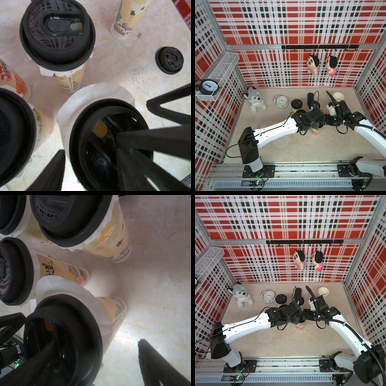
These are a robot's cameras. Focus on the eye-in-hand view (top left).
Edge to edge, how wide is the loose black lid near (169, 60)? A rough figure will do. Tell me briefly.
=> Looks like 86 mm.
